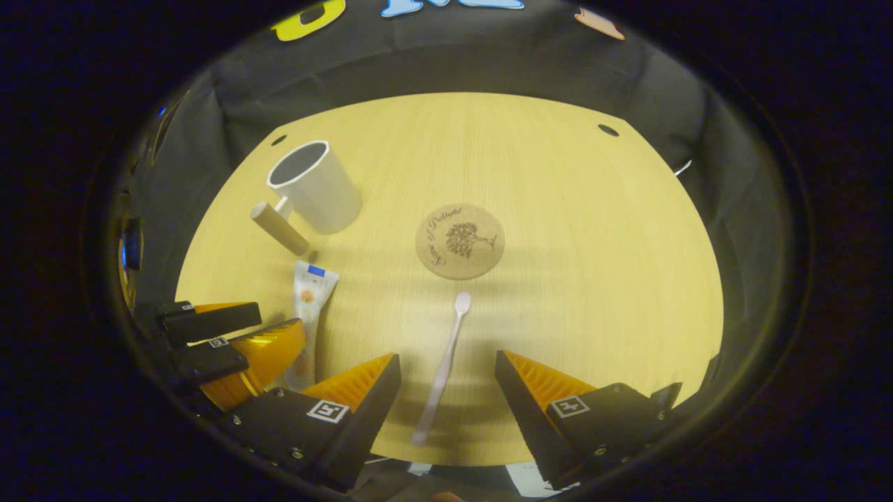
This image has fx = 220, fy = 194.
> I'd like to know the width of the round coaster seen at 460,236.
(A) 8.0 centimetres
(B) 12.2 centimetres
A
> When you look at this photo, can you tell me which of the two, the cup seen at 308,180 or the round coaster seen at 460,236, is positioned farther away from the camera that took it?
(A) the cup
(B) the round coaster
B
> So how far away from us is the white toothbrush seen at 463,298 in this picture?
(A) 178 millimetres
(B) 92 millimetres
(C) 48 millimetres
A
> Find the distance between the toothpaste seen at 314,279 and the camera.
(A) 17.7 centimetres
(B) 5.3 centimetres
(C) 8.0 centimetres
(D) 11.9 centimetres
A
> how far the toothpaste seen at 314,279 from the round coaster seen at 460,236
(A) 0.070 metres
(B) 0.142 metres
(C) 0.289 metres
B
